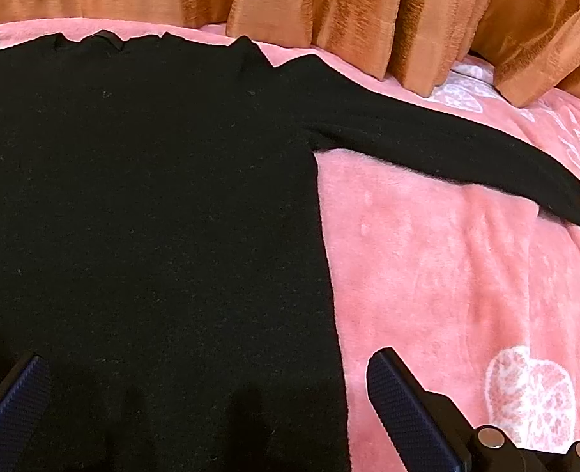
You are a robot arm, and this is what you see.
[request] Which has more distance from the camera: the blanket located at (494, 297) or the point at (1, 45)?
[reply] the point at (1, 45)
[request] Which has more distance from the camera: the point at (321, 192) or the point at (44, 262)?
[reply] the point at (321, 192)
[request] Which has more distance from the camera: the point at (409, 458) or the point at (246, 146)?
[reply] the point at (246, 146)
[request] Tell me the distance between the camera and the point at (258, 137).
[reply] 10.3 in.
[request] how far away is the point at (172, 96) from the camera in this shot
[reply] Roughly 10.6 in from the viewpoint.
